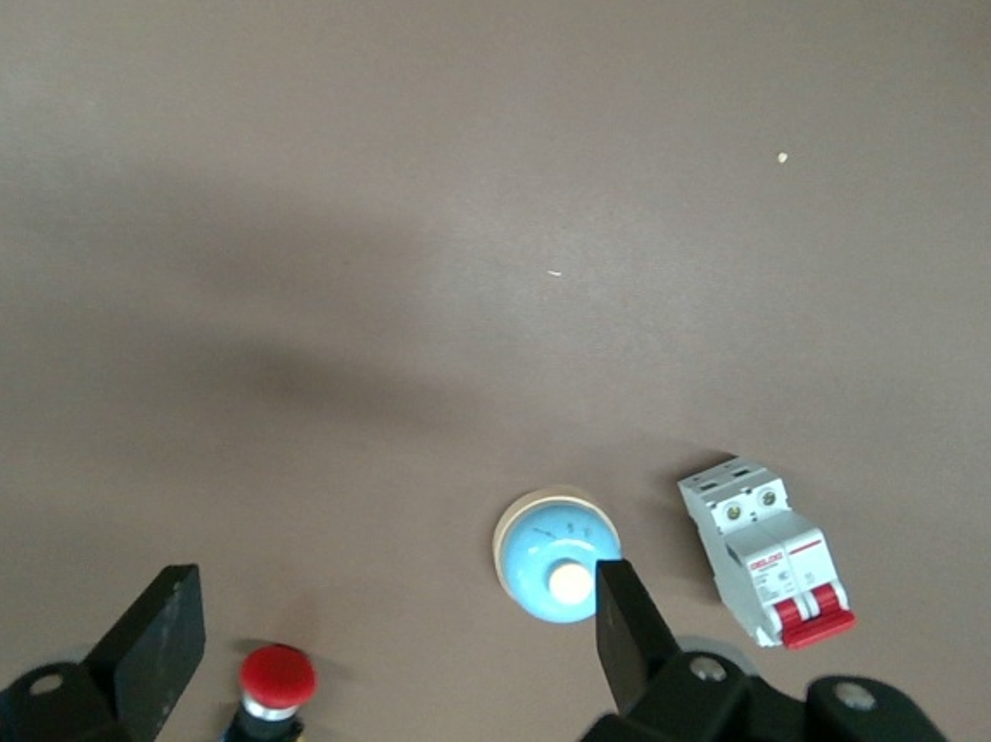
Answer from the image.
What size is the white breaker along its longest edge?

~87 millimetres

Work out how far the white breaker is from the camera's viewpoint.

~287 millimetres

